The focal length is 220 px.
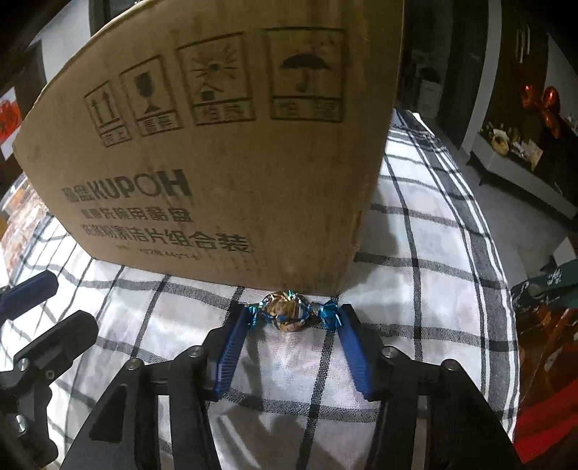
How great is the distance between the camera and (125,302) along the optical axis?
13.5cm

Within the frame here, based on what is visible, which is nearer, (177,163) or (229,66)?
(229,66)

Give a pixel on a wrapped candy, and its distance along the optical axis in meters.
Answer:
[289, 315], 0.117 meters

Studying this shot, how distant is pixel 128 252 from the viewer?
12.6cm

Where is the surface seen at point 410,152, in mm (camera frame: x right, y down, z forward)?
(161, -131, 251)

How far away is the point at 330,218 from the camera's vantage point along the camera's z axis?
0.076 m

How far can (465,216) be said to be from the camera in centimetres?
17.5

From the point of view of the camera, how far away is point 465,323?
0.378ft

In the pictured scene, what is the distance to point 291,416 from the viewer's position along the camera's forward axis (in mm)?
95

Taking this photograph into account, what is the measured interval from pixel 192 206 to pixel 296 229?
1.62 inches

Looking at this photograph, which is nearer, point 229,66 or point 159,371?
point 229,66

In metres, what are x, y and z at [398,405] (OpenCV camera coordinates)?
(0.032, 0.047, 0.049)

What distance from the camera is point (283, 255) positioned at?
0.101 m

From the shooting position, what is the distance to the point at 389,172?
218 millimetres

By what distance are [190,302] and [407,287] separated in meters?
0.148

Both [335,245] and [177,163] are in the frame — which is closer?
[177,163]

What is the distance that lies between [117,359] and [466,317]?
9.91 inches

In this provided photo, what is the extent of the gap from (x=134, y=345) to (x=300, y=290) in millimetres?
123

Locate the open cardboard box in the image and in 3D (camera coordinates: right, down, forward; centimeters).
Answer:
(224,144), at (-1.9, -2.9, 5.5)
